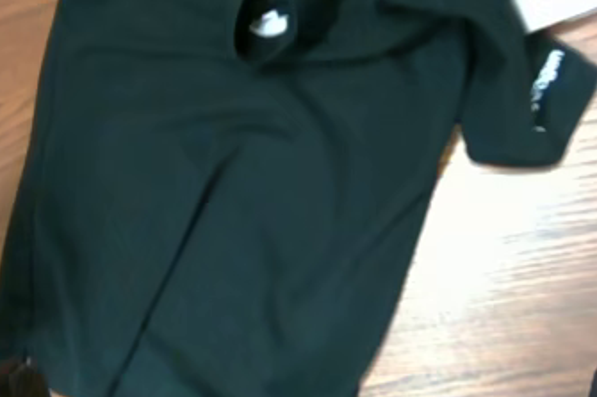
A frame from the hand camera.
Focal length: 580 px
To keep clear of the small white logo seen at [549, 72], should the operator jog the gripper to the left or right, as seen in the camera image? left
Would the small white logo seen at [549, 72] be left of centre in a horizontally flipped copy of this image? yes
